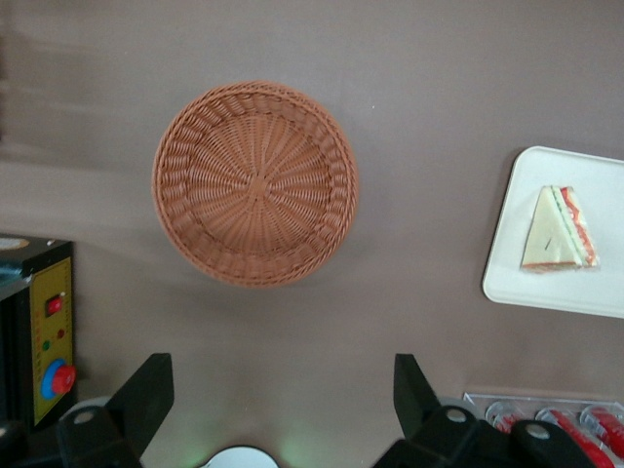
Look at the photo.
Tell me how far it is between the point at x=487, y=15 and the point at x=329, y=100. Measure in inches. roughly 10.3 inches
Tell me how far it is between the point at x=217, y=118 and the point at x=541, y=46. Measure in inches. roughly 19.6 inches
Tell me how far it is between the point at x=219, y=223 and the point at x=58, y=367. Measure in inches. roughly 12.9 inches
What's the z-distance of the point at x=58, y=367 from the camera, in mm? 573 millimetres or so.
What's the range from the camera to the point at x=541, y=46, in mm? 567 millimetres from the camera.
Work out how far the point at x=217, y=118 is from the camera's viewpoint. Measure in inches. 21.5 inches or so.
